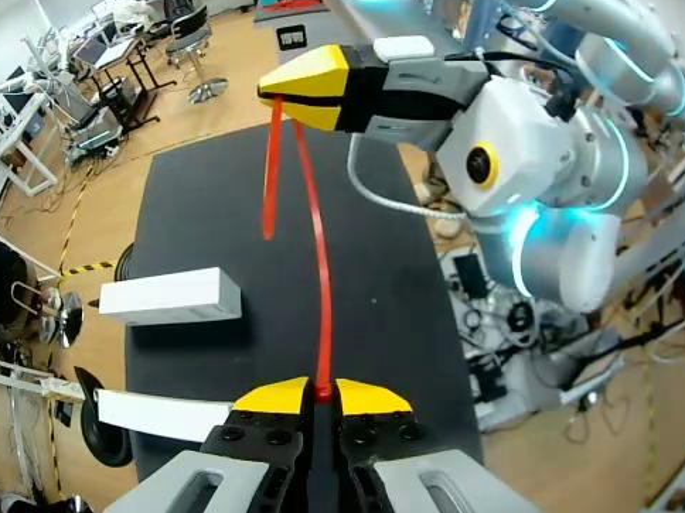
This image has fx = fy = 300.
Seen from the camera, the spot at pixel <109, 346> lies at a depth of 1.275 m.
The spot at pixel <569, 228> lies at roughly 0.224 m from the camera.
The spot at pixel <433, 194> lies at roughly 1.469 m from the camera.
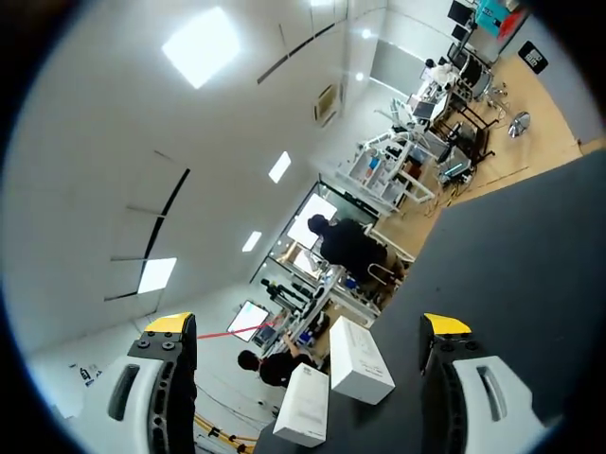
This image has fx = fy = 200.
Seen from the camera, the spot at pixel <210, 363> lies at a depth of 2.317 m.
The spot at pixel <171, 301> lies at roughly 2.832 m from the camera.
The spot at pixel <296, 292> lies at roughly 5.568 m from the camera.
